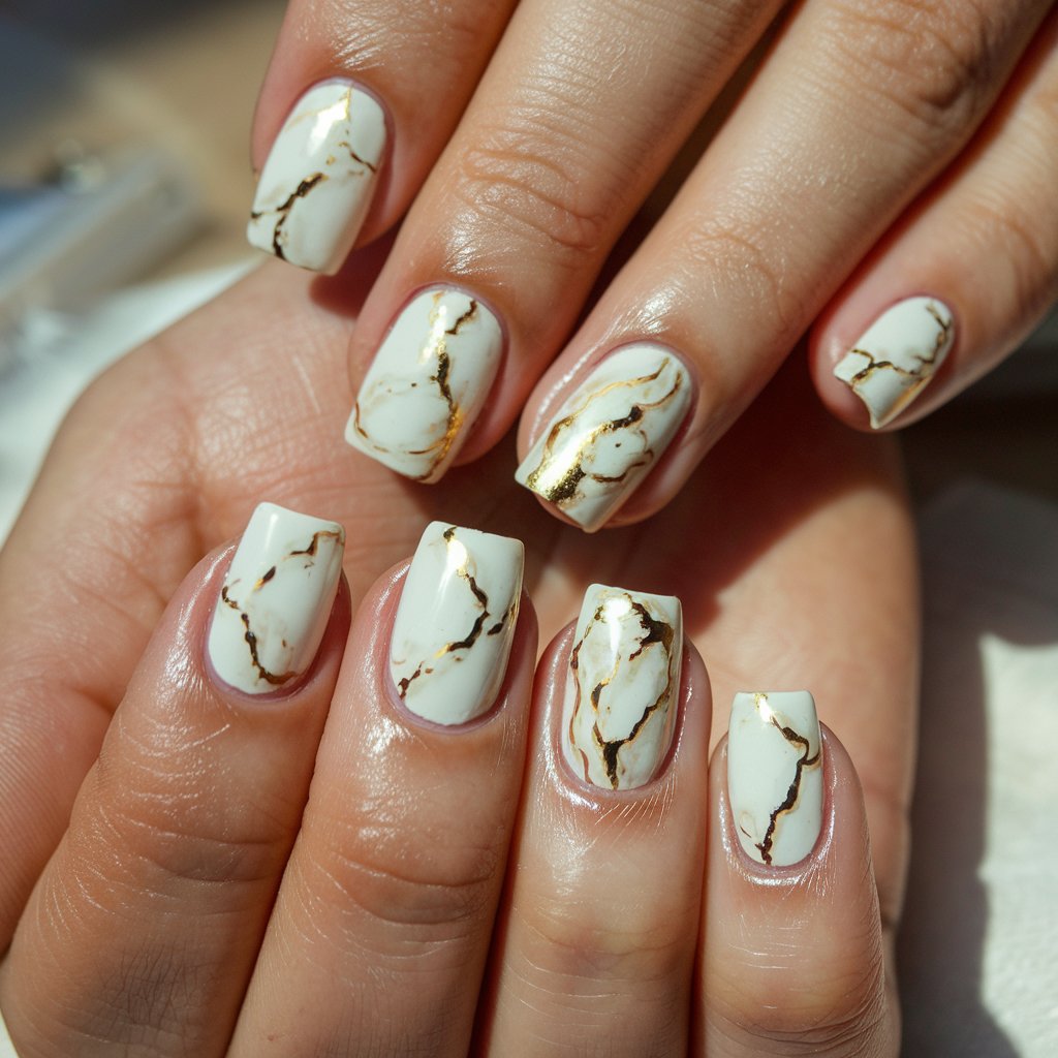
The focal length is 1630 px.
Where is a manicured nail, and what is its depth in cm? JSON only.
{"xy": [623, 686], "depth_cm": 12.8}
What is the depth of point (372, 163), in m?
0.138
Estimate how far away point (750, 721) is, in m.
0.129
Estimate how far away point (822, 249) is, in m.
0.135
